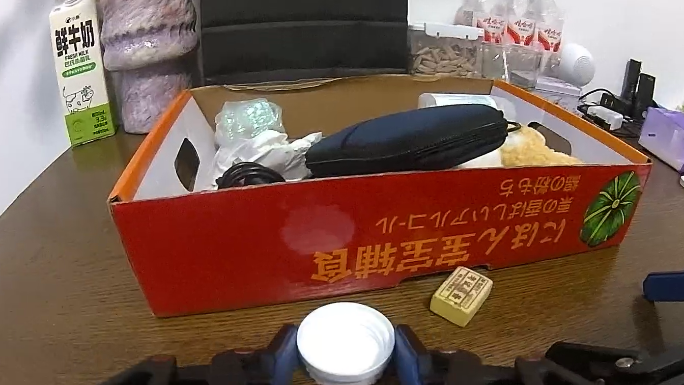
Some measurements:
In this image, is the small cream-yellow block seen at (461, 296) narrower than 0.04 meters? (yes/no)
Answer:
yes
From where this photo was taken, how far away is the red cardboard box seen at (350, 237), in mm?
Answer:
~176 millimeters
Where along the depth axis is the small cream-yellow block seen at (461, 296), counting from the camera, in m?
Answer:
~0.18 meters
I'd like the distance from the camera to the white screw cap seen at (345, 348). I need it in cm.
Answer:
~15 centimeters
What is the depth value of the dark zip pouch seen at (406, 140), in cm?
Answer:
~16 centimeters
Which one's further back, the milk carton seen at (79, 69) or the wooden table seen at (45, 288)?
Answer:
the milk carton
